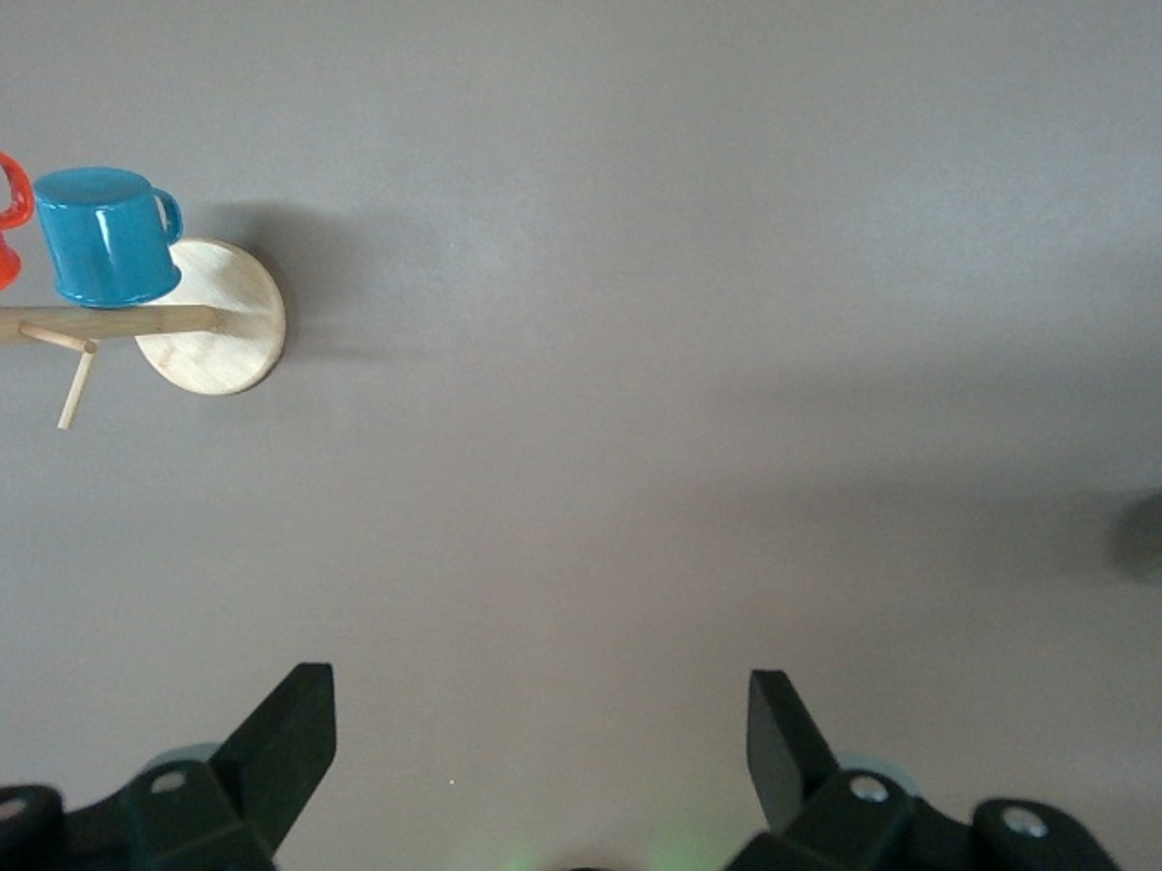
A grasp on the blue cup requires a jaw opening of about nine centimetres.
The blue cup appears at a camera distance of forty-four centimetres.
